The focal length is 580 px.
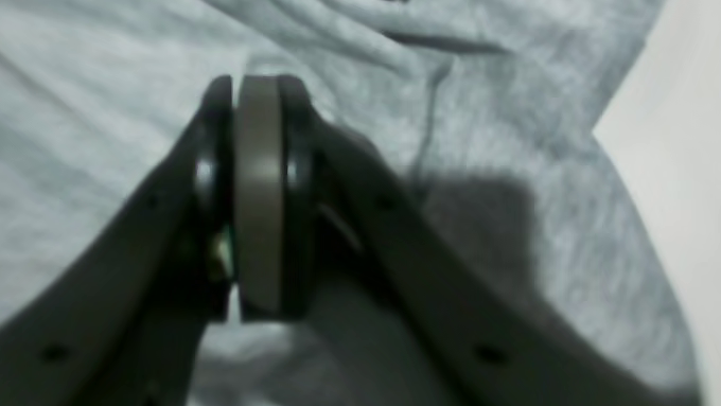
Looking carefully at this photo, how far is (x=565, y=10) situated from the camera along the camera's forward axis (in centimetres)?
17.6

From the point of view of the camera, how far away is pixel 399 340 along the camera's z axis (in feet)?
0.234

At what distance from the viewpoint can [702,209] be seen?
0.209 m

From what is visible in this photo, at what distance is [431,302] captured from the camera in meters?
0.070

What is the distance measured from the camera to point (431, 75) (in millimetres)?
167

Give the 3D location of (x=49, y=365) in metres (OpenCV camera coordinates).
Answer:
(-0.030, 0.016, 0.054)

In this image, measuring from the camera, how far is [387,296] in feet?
0.243

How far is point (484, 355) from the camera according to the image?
2.56 inches

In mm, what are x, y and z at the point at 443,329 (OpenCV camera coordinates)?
(8, 13, 66)

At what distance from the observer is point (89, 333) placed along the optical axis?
5.9cm

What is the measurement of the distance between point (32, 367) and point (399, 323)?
40 millimetres

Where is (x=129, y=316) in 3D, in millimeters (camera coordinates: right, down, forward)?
(-25, 12, 62)

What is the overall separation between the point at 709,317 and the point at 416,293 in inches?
7.16

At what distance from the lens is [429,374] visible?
64mm
